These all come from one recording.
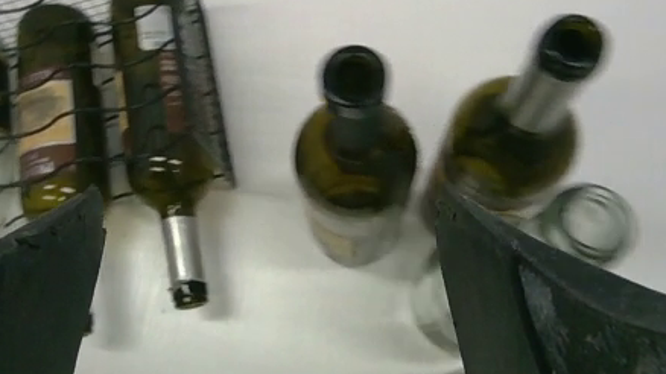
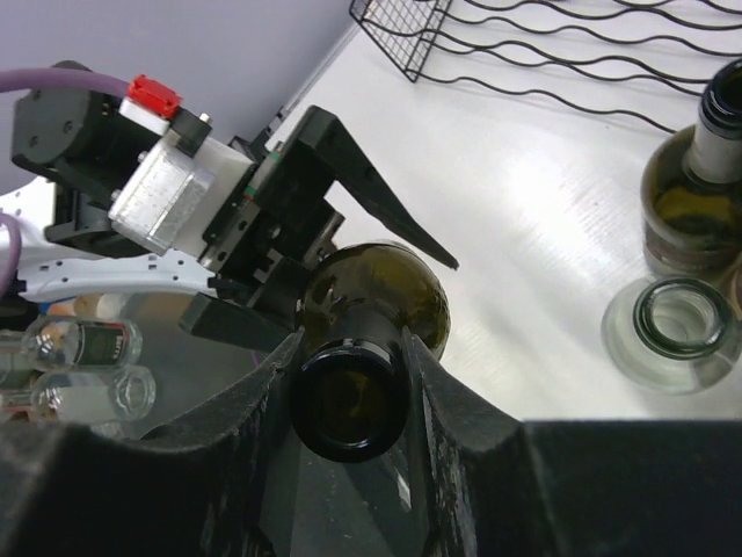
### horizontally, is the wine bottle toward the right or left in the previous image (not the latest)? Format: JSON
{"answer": "left"}

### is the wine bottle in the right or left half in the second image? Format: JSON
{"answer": "left"}

